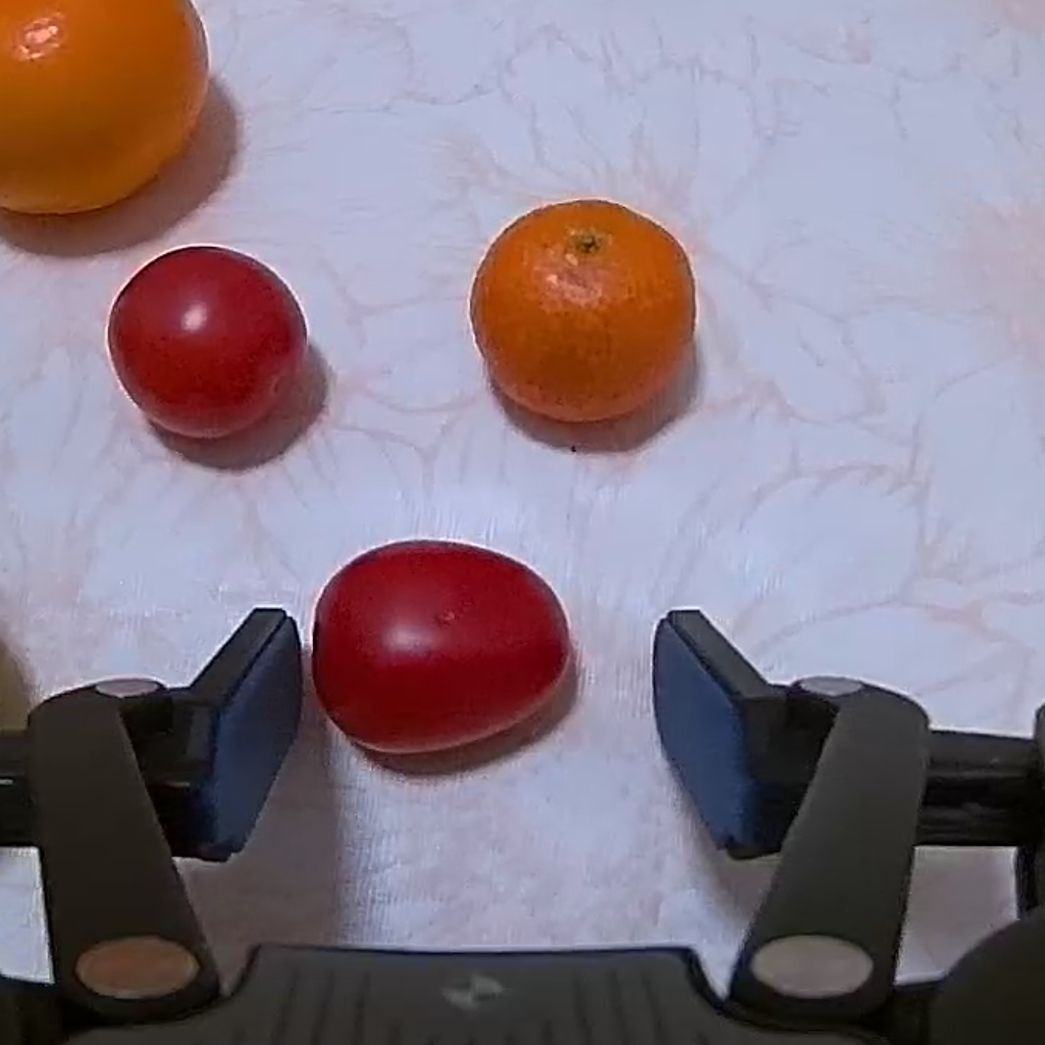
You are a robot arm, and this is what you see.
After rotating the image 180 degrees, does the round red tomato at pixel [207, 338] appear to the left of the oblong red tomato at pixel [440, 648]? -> no
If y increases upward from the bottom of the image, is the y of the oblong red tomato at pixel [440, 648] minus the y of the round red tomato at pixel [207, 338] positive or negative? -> negative
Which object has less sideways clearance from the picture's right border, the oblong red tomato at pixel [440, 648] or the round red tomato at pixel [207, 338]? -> the oblong red tomato
